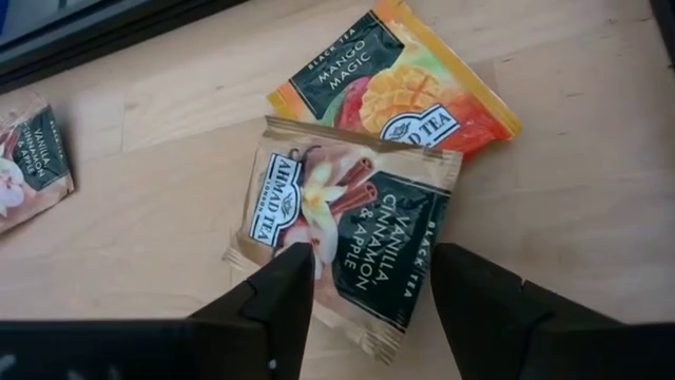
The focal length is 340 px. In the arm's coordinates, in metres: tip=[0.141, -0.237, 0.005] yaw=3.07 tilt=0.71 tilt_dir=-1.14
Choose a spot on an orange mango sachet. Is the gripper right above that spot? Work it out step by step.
Orange mango sachet: pixel (406, 78)
Going straight down, the gripper lands at: (371, 250)
Gap right in the picture ~ 0.015 m
Gap up in the picture ~ 0.056 m
Picture right, in the arm's axes = (cos(yaw), sin(yaw)) = (cos(3.07), sin(3.07)) = (-0.997, 0.072)
Picture up, in the arm's axes = (-sin(yaw), cos(yaw)) = (-0.072, -0.997)
Move = gap right * picture right + gap up * picture up = 0.015 * (-0.997, 0.072) + 0.056 * (-0.072, -0.997) = (-0.019, -0.055) m
New position = tip + move = (0.141, -0.237) + (-0.019, -0.055) = (0.122, -0.292) m
Distance to move = sqrt((-0.019)**2 + (-0.055)**2) = 0.058 m
Lined up (within 0.02 m)? 0.058 >= 0.02, so no
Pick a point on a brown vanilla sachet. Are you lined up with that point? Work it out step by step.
Brown vanilla sachet: pixel (348, 228)
Going straight down, the gripper lands at: (371, 250)
Gap right in the picture ~ -0.004 m
Gap up in the picture ~ 0.006 m
Picture right, in the arm's axes = (cos(yaw), sin(yaw)) = (cos(3.07), sin(3.07)) = (-0.997, 0.072)
Picture up, in the arm's axes = (-sin(yaw), cos(yaw)) = (-0.072, -0.997)
Move = gap right * picture right + gap up * picture up = -0.004 * (-0.997, 0.072) + 0.006 * (-0.072, -0.997) = (0.004, -0.006) m
New position = tip + move = (0.141, -0.237) + (0.004, -0.006) = (0.145, -0.243) m
Distance to move = sqrt(0.004**2 + (-0.006)**2) = 0.007 m
Lined up (within 0.02 m)? 0.007 < 0.02, so yes
